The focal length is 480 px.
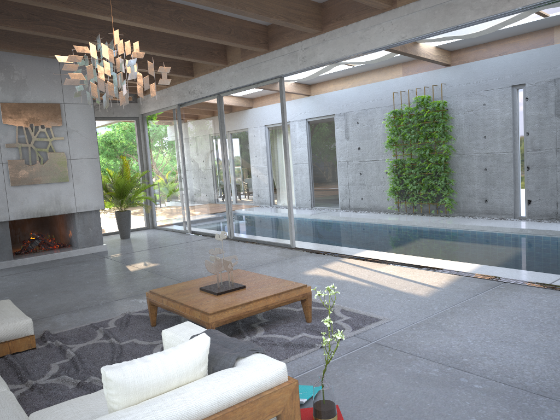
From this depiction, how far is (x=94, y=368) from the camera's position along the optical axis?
3.61 meters

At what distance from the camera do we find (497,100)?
9.17m

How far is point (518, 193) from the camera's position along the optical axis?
9126mm

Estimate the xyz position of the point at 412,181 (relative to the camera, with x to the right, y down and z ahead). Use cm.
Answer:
(290, -63, 1062)

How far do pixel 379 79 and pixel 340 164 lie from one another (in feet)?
7.70

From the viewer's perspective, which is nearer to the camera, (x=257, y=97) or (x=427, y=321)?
(x=427, y=321)

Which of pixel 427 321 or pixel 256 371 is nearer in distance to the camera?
pixel 256 371

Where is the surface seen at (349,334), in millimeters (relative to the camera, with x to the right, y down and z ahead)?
(564, 1011, 3923)

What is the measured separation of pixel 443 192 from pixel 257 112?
4379 millimetres

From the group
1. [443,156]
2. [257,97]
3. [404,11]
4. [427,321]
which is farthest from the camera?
[443,156]

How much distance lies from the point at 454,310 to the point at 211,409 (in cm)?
298

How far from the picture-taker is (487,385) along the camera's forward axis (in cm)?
296

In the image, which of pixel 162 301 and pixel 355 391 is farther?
pixel 162 301

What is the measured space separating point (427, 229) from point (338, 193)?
3847 millimetres

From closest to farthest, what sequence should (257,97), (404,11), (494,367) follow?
(494,367) → (404,11) → (257,97)

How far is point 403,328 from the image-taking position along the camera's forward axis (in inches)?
159

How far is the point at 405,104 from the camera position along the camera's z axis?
10.8 meters

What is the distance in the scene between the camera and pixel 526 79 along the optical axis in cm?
873

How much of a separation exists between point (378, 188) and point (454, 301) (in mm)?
7209

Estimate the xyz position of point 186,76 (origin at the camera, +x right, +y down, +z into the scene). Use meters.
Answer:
(-1.78, -2.55, 9.24)

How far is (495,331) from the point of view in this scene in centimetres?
380

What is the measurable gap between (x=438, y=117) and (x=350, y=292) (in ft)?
20.0

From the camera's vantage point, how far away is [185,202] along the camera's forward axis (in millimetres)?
10388
